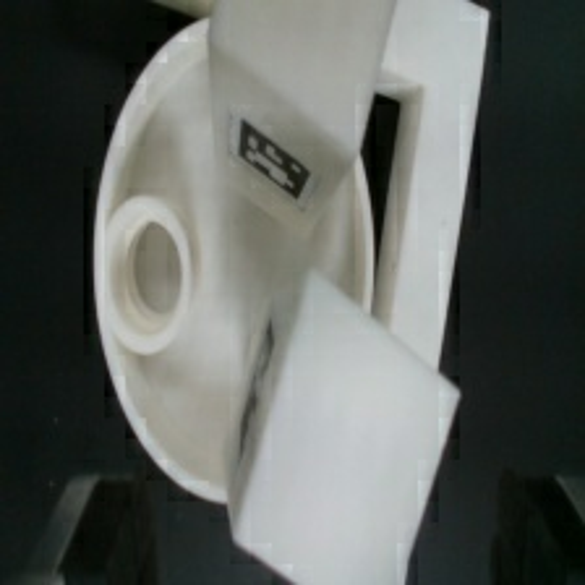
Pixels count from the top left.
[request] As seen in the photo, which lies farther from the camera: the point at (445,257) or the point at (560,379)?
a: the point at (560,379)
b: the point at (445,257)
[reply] a
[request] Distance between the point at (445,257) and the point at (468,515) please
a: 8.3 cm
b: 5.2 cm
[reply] a
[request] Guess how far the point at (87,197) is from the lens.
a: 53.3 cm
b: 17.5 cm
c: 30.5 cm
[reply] b
